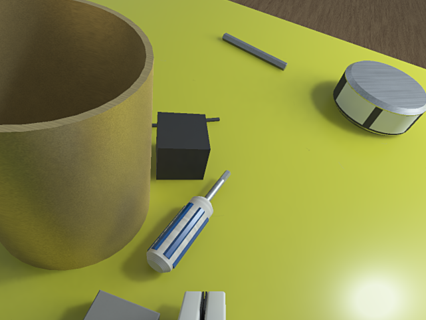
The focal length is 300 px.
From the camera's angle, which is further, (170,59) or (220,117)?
(170,59)

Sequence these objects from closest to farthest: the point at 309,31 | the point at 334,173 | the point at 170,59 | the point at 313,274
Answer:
the point at 313,274 < the point at 334,173 < the point at 170,59 < the point at 309,31

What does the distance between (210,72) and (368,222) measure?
0.20 metres

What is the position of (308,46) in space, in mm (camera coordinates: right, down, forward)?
(125, -148, 395)

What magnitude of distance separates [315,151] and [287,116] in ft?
0.15

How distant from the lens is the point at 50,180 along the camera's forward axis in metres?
0.11

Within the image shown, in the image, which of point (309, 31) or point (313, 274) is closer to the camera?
point (313, 274)

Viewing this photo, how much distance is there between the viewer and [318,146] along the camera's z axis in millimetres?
274

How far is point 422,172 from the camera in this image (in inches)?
10.83

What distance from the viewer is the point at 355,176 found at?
0.843ft

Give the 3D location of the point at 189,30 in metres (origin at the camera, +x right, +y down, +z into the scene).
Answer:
(-0.028, -0.156, 0.367)

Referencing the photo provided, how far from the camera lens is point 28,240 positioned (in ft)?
0.46

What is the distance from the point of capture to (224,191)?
224mm

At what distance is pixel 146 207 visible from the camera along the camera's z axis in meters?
0.19

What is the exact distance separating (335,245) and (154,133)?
6.31 inches

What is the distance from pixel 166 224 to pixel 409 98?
0.835 feet

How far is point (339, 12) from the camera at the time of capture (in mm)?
2235
